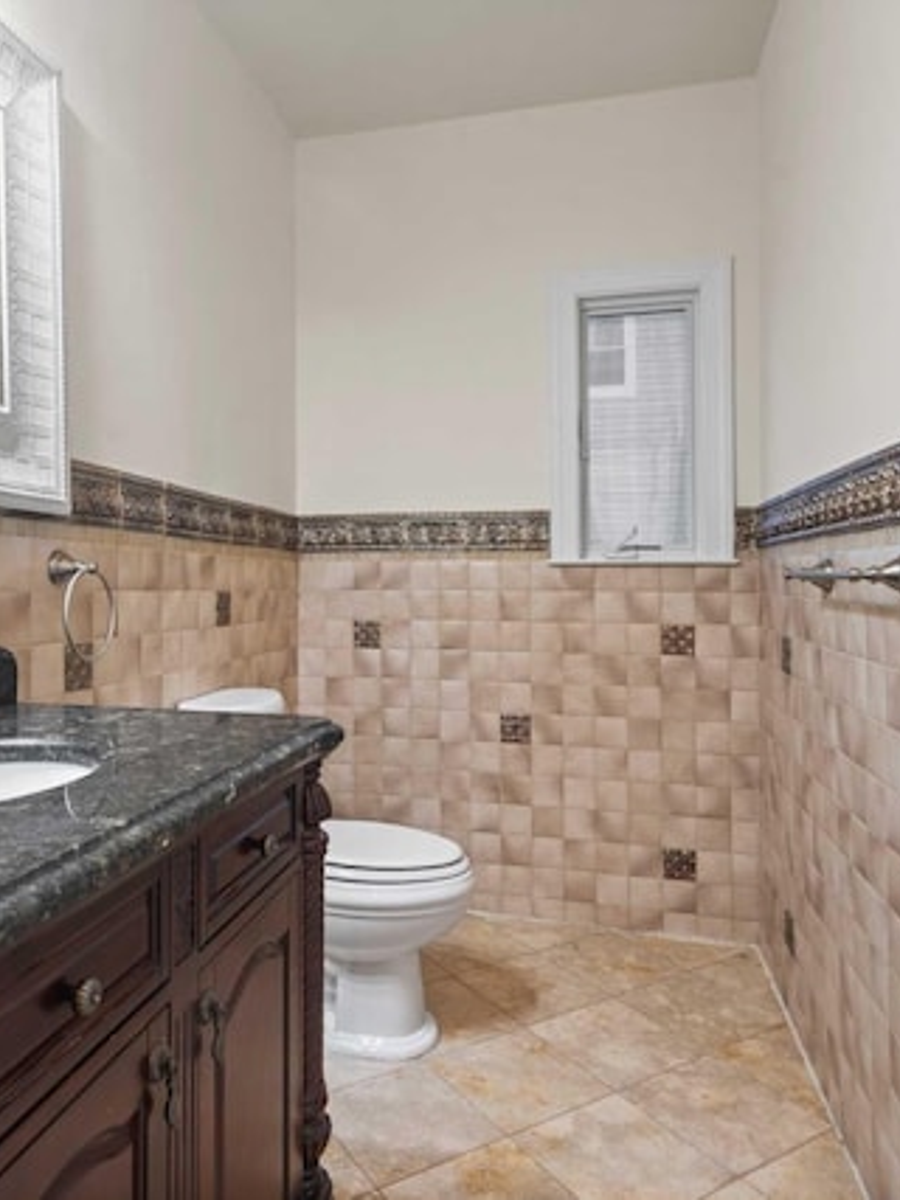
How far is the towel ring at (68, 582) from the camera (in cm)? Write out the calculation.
Edge pixels: (55, 549), (80, 646)
True size ≈ 19.3 cm
Apparent size = √((80 − 55)² + (646 − 549)²) = 100 px
Focal length ≈ 820 px
Depth = focal length × true size / apparent size = 820 × 19.3 / 100 = 158.3 cm
